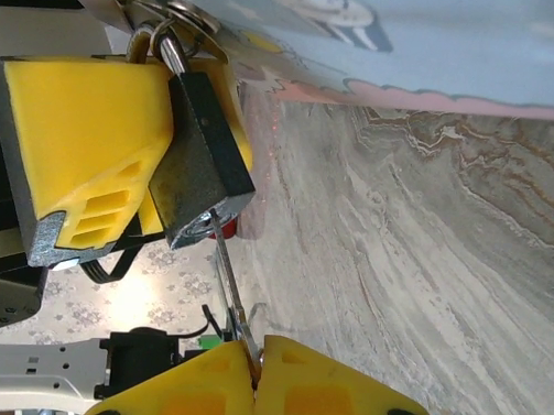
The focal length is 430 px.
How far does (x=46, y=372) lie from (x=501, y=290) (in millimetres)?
422

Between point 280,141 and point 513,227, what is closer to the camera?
point 513,227

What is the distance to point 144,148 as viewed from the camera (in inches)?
3.45

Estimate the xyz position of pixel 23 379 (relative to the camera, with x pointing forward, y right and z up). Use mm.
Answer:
(391, -239, -162)

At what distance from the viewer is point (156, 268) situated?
28.40 inches

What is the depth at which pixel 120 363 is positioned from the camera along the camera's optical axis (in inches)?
17.05

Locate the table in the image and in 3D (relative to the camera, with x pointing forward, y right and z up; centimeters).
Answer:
(446, 266), at (14.2, 5.4, -1.9)

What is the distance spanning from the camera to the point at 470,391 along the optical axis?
130 mm

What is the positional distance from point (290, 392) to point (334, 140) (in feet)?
0.593

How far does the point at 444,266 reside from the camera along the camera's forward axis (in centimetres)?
14.3

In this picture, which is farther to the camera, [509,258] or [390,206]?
[390,206]

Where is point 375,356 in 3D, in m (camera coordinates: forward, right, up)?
(0.188, 0.042, -0.064)

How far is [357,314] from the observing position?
205mm

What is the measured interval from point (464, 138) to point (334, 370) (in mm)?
89

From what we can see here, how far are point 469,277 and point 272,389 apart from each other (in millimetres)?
85

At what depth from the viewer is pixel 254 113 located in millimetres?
454

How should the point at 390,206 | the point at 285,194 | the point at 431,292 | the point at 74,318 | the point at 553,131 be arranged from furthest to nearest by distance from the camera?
the point at 74,318 → the point at 285,194 → the point at 390,206 → the point at 431,292 → the point at 553,131

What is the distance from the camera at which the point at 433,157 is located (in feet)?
0.491
